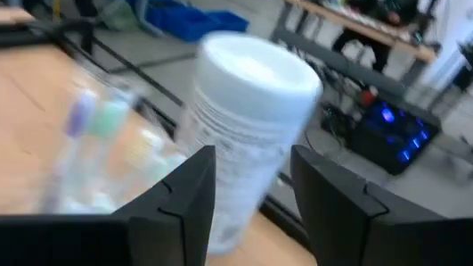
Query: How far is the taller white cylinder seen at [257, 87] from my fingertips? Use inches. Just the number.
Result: 3.8
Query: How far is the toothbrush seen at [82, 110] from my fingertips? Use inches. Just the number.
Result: 4.6
